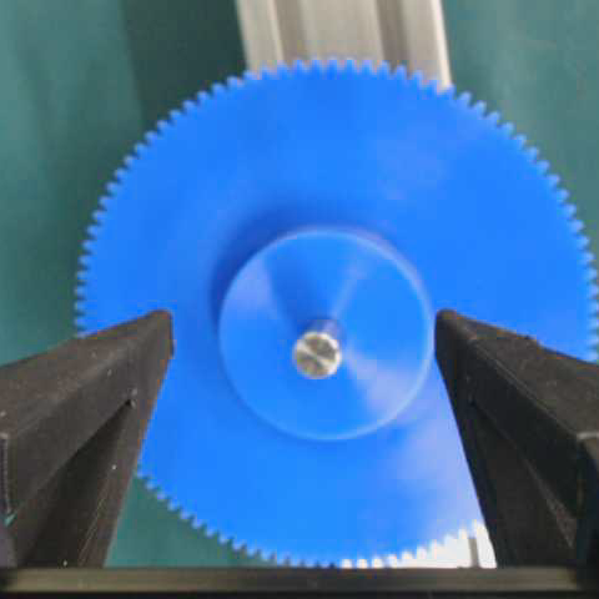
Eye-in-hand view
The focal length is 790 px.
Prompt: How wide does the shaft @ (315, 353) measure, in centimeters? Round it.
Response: 1 cm

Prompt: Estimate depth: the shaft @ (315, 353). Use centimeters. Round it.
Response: 20 cm

